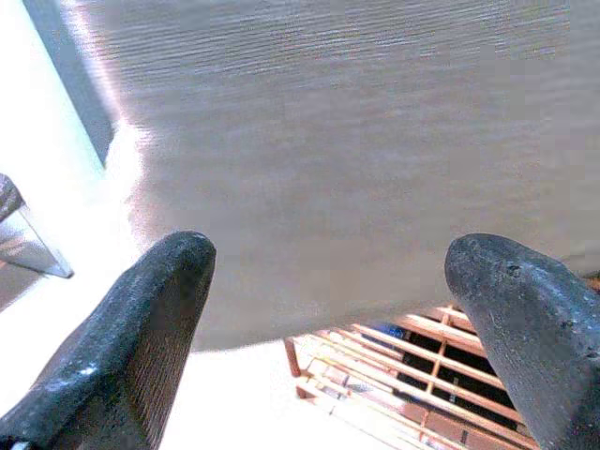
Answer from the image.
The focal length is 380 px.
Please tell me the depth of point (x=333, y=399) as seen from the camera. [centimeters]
78.9
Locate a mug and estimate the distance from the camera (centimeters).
no mug in this image
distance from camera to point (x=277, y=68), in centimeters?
15.1
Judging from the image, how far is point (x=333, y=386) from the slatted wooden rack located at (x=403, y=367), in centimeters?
18.5
